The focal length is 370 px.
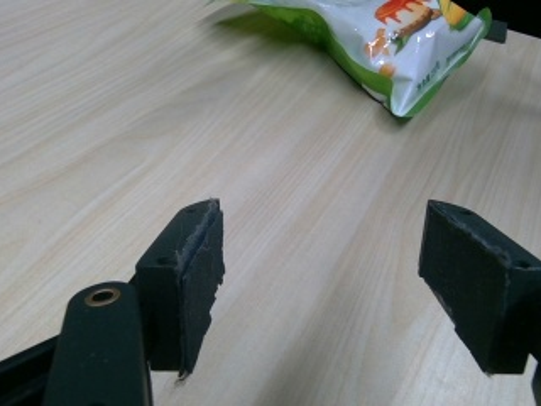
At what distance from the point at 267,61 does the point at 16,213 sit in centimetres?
20.0

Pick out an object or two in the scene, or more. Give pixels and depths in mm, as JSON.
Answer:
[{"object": "crinkled green snack bag", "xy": [381, 38], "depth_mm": 242}]

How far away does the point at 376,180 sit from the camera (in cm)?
21.2

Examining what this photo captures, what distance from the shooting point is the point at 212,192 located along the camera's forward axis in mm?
202

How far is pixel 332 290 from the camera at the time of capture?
6.56 inches

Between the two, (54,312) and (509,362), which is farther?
(54,312)

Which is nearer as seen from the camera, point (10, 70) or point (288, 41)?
point (10, 70)

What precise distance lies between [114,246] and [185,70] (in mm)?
156

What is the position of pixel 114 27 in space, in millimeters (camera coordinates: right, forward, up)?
(-132, 317, 148)

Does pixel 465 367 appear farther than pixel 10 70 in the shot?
No

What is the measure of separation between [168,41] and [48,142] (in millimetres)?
136

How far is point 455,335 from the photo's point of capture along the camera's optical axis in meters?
0.154

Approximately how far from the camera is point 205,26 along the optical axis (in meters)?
0.325

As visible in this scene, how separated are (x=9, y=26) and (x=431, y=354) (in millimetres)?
385

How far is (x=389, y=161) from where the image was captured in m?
0.223

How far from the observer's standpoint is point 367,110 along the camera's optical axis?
0.836ft

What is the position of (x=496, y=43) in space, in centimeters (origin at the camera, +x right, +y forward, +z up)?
(21.3, 33.2, 15.1)

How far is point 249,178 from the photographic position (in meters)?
0.210
